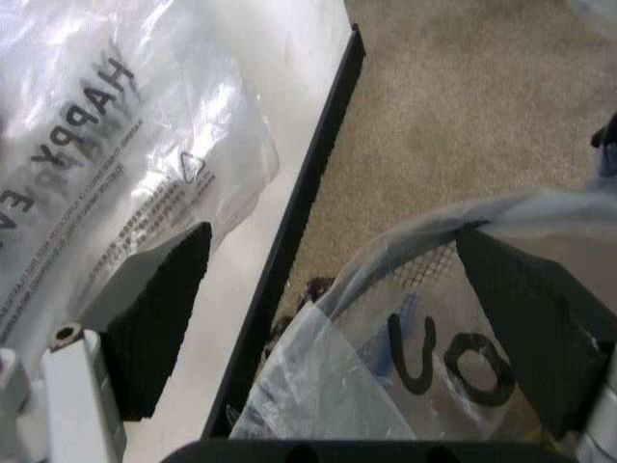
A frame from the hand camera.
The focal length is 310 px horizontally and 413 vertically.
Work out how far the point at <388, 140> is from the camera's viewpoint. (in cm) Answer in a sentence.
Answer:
From the lens, the point at <388, 140> is about 51.0 centimeters away.
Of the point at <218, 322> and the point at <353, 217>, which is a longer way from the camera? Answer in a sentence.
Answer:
Depth comparison of the point at <218, 322> and the point at <353, 217>: the farther is the point at <353, 217>.
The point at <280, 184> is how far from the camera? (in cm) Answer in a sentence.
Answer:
The point at <280, 184> has a depth from the camera of 46.0 centimeters.
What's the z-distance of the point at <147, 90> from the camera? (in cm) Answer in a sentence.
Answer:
From the viewpoint of this photo, the point at <147, 90> is 20.5 centimeters away.
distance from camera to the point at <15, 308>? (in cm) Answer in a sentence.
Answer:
The depth of the point at <15, 308> is 20.3 centimeters.
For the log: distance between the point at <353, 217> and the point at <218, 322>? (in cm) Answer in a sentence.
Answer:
The straight-line distance between the point at <353, 217> and the point at <218, 322> is 22.6 centimeters.
